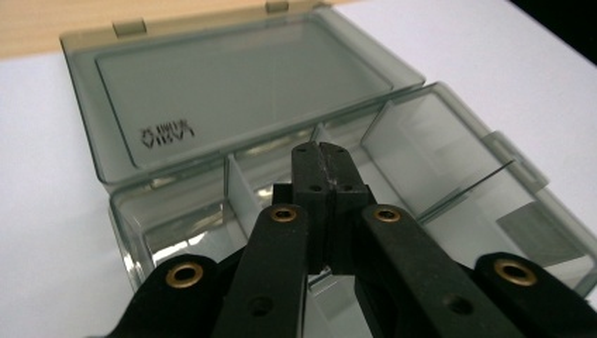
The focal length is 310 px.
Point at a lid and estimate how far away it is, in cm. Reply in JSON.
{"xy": [193, 85], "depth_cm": 19.5}
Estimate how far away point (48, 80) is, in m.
0.183
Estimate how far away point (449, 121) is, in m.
0.194
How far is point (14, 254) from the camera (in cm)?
13.3
